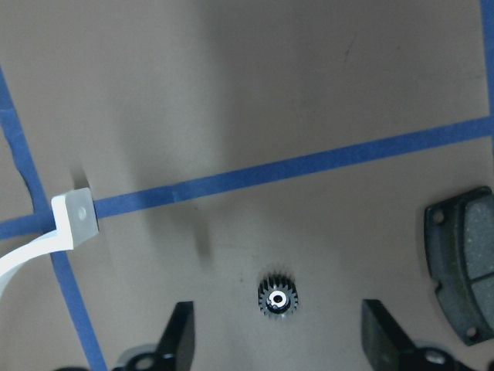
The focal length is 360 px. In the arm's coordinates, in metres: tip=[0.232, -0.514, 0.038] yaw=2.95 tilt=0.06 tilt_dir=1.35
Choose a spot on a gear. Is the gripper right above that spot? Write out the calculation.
Gear: pixel (276, 293)
Going straight down, the gripper lands at: (272, 281)
Gap right in the image ≈ 0.002 m
Gap up in the image ≈ -0.006 m
Image right, in the arm's axes = (cos(yaw), sin(yaw)) = (cos(2.95), sin(2.95)) = (-0.982, 0.190)
Image up, in the arm's axes = (-sin(yaw), cos(yaw)) = (-0.190, -0.982)
Move = gap right × image right + gap up × image up = 0.002 × (-0.982, 0.190) + (-0.006) × (-0.190, -0.982) = (-0.001, 0.006) m
Target = tip + move = (0.232, -0.514) + (-0.001, 0.006) = (0.231, -0.508) m
Length of the move = √((-0.001)² + 0.006²) = 0.006 m
Lined up (within 0.02 m)? 0.006 < 0.02, so yes
